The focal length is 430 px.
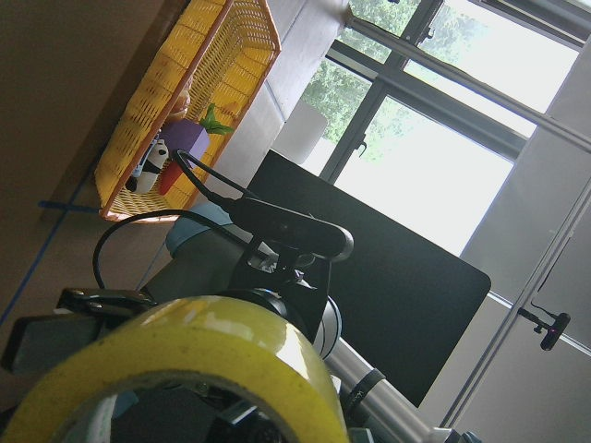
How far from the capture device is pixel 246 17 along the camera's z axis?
728mm

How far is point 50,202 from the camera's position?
57.5 cm

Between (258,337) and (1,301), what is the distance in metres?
0.604

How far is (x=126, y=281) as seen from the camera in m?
0.946

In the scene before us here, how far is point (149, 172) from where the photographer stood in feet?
2.170

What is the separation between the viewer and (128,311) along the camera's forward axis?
225 millimetres

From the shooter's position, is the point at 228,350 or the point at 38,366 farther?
the point at 38,366

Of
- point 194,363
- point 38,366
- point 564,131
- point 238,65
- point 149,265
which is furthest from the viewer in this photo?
point 564,131

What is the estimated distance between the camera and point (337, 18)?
4.336 feet

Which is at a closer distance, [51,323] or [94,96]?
[51,323]

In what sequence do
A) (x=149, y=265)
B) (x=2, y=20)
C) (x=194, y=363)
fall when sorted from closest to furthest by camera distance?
(x=194, y=363) < (x=2, y=20) < (x=149, y=265)

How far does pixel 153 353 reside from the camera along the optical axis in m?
0.130

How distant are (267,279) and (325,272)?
0.148 feet

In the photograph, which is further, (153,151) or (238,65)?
(238,65)

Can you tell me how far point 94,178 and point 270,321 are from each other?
22.50 inches

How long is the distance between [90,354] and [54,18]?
0.420 metres

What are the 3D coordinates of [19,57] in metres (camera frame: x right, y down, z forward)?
(-0.269, -0.162, 0.416)

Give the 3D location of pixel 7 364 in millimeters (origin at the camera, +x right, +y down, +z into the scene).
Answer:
(-119, 58, 176)

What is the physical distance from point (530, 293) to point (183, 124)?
113.7 cm

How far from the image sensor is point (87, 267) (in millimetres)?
753

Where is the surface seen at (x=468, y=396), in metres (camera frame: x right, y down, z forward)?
(0.529, 0.528, 1.314)

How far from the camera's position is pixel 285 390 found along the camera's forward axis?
0.416 ft

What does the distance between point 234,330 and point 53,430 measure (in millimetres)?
65
